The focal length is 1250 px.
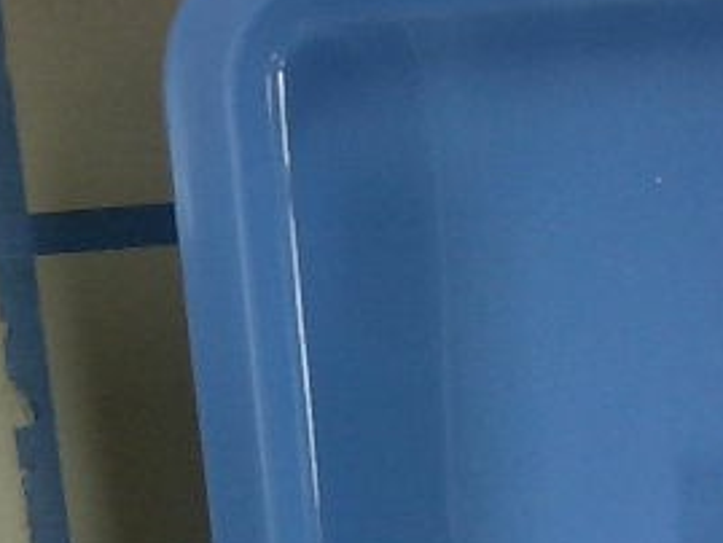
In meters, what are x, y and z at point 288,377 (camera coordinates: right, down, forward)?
(-0.017, 0.025, 0.292)

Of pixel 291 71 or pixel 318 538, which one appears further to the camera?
pixel 318 538

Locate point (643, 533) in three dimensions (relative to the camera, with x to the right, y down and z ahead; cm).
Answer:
(7.0, 6.5, 31.4)

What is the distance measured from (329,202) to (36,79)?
7.2cm

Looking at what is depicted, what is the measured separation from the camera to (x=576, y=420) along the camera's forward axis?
1.005ft

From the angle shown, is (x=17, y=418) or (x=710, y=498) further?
(x=710, y=498)

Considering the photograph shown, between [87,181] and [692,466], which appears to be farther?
[692,466]

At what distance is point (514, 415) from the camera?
0.305m

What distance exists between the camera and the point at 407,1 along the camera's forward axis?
0.893ft

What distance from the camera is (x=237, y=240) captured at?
25.7 centimetres

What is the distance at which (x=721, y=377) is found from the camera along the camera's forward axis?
30.8 cm

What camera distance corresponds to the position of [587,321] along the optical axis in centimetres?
30.1

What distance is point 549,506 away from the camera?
1.018 feet

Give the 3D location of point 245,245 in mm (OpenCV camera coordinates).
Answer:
(-24, -5, 259)

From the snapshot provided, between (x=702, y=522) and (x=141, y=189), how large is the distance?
0.161 m

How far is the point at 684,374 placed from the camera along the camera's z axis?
1.006ft

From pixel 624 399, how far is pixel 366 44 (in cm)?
10.6

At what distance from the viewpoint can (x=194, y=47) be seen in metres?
0.248

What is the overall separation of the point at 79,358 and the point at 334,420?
6.3 cm

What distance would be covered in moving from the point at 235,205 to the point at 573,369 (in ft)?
0.321

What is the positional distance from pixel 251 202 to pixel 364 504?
86 mm
